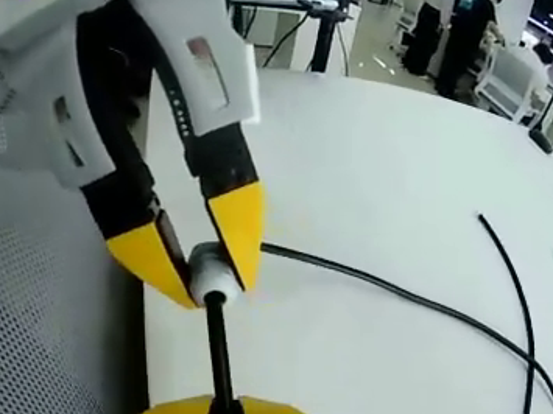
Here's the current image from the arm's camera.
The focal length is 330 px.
Question: Locate the gland and estimate the distance from the camera (millimeters). If it isn't there, say "not visible".
Answer: (212, 285), 123 millimetres

Question: What distance is the spot at pixel (154, 316) from the camera at (millimeters)? Reply in plain English.
Answer: Around 206 millimetres.

Question: Is the spot at pixel (432, 242) nearer the camera than the spot at pixel (119, 319), or is it the reverse? Reply in plain English.
Answer: The spot at pixel (119, 319) sits closer.

